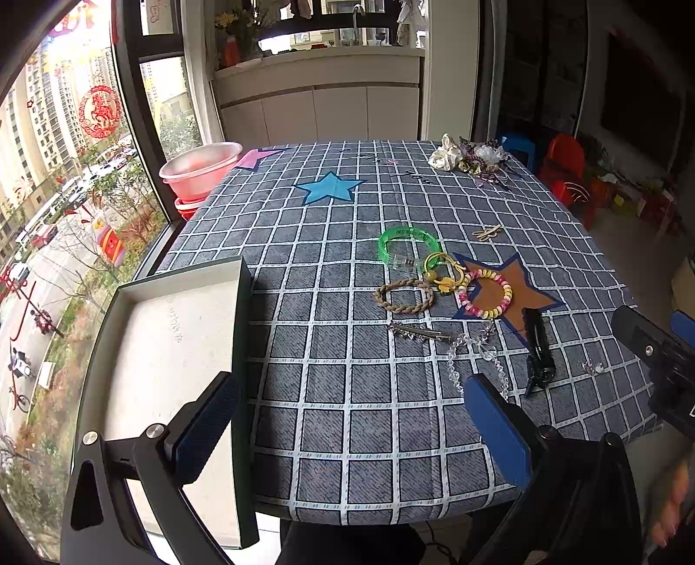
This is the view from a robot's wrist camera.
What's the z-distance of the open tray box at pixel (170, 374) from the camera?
Roughly 22.2 cm.
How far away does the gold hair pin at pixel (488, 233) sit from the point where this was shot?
Roughly 34.7 cm.
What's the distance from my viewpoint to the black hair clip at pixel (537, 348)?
Roughly 22.6 cm.
